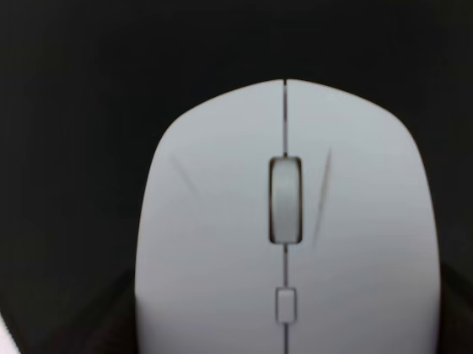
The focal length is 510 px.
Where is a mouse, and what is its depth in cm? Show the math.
Pixel: (274, 280)
Edges: (141, 216), (433, 216)
Size in pixels = 433 - 141 = 292 px
Actual size ≈ 5.4 cm
Distance = focal length · actual size / size in pixels = 510 · 5.4 / 292 = 9.4 cm
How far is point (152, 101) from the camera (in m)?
0.154
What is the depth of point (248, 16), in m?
0.150
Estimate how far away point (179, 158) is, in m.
0.097
